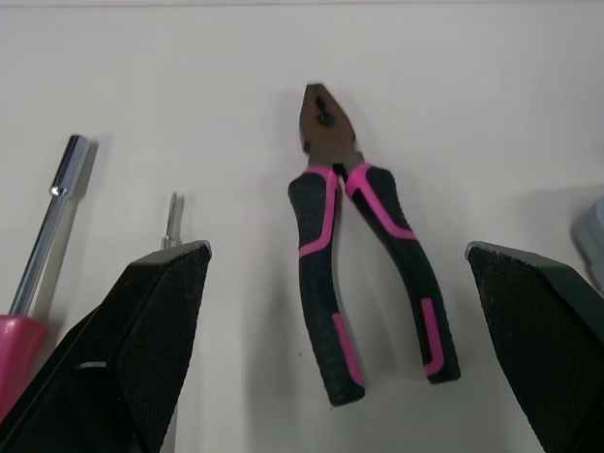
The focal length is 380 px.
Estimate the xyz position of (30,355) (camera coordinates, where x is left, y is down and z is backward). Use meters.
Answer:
(0.096, 0.046, -0.135)

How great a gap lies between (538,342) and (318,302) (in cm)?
8.1

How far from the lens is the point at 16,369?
0.13m

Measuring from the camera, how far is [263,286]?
16.0 centimetres

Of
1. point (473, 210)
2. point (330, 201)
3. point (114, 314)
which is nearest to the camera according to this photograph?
point (114, 314)

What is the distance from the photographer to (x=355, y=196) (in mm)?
172

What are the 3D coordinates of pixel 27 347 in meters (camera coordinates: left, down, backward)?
(0.097, 0.043, -0.135)

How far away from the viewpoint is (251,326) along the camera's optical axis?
15.1cm

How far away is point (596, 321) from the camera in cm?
6.1

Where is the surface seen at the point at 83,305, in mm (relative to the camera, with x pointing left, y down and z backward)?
(86, 31, -150)

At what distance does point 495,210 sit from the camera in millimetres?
187

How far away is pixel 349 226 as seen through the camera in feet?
0.58

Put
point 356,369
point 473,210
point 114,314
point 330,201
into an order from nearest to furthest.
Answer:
point 114,314, point 356,369, point 330,201, point 473,210

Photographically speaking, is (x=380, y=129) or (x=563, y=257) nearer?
(x=563, y=257)

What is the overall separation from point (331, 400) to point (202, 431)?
0.152 ft

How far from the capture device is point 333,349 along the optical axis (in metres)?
0.14

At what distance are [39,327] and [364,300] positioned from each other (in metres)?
0.12

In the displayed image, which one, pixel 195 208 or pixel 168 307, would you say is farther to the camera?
pixel 195 208

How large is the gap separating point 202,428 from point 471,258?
0.348 feet

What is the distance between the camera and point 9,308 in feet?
0.48

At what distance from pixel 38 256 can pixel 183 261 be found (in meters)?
0.11

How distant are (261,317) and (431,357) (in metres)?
0.07

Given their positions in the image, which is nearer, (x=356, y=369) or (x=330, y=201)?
(x=356, y=369)
